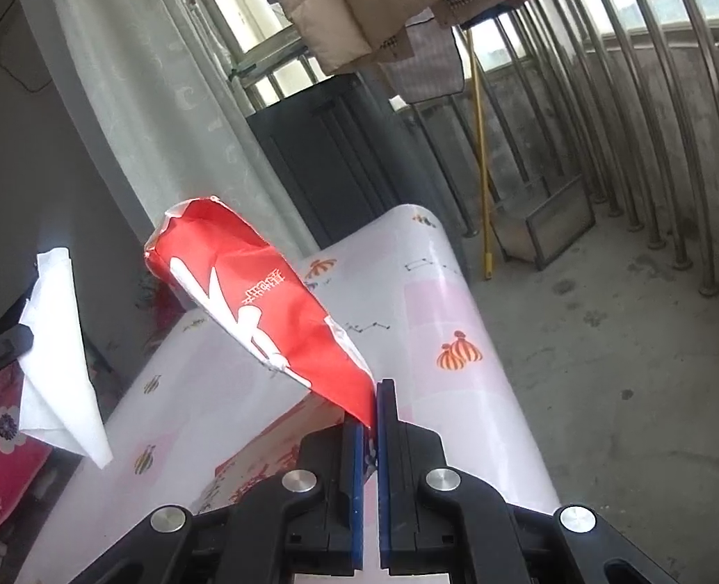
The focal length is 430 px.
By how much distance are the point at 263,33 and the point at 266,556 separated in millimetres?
2529

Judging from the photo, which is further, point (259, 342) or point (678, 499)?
point (678, 499)

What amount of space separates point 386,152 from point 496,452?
0.946m

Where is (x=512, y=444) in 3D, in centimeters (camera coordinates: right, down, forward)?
(9.4, 9.4, 24.1)

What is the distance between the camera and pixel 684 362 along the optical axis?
2.141 ft

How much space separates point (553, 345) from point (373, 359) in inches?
27.97

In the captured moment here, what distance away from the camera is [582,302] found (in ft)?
3.257

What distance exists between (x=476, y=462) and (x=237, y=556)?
0.657 ft

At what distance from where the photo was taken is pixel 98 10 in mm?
787

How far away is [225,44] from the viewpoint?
153.7 centimetres

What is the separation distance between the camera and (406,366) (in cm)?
33.9

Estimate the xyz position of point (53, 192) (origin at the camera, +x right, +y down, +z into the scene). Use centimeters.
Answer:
(-166.4, -53.9, 185.6)

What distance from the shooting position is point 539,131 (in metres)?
1.496

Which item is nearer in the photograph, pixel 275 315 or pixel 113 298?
pixel 275 315

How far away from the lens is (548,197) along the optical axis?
1.254 metres

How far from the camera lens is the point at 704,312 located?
70.8 centimetres

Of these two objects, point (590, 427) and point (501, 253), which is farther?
point (501, 253)
